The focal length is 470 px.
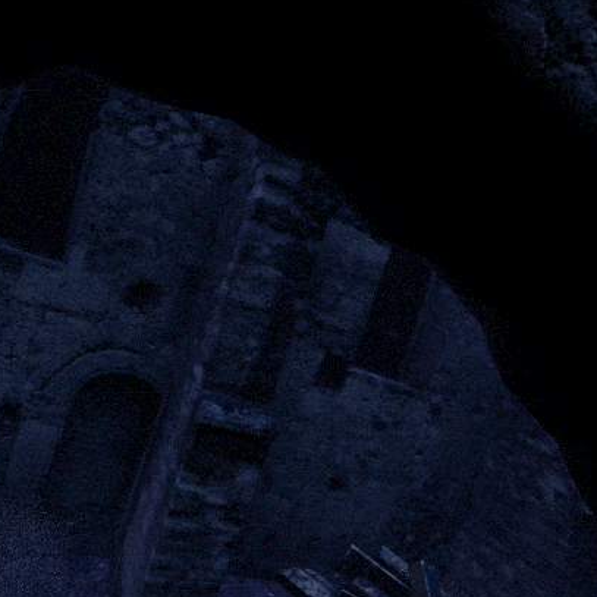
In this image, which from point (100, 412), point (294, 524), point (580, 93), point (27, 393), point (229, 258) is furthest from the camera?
point (294, 524)

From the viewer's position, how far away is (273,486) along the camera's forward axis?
539 cm

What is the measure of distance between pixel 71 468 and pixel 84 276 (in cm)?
195

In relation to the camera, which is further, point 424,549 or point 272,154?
point 424,549

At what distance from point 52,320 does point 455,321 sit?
4654 mm

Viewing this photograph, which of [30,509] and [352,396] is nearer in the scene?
[30,509]

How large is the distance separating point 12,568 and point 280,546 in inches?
115

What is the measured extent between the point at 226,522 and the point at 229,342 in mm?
1396

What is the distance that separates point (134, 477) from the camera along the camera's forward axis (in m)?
4.74

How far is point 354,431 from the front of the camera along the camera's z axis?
18.8 ft

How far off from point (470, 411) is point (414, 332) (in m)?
1.23

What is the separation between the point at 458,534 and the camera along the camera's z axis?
21.1 feet

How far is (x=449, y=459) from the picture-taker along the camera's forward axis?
634cm

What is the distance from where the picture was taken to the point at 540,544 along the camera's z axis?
18.1 ft

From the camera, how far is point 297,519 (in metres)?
5.56

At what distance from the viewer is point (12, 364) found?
13.6ft

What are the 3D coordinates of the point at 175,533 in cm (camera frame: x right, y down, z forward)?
(-94, 177, 343)

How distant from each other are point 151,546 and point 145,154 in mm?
3454

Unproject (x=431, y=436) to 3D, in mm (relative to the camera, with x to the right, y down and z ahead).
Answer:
(1637, 1740, 6177)

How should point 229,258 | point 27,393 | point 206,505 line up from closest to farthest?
point 206,505
point 229,258
point 27,393

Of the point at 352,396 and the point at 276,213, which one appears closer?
the point at 276,213

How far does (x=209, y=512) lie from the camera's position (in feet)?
11.6

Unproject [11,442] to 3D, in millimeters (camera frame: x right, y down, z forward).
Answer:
(-2784, 1394, 4217)
